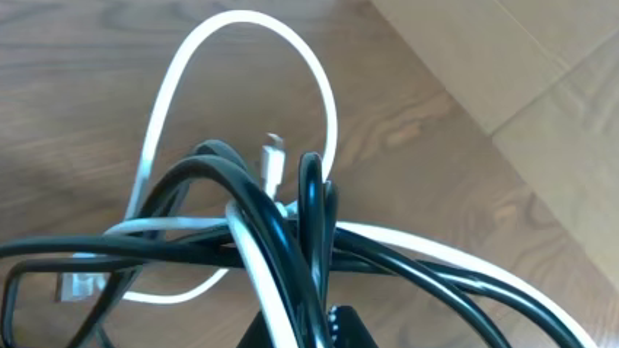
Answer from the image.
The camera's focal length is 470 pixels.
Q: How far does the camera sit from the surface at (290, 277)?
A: Around 7.6 centimeters
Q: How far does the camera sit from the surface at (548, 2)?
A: Around 71.3 centimeters
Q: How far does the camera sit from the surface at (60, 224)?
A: Around 35.5 centimeters
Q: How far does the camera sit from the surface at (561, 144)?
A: Around 76.3 centimeters
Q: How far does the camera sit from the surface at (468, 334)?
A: Around 52.5 centimeters
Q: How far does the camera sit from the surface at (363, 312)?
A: Around 46.4 centimeters
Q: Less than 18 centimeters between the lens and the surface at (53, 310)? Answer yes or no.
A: No
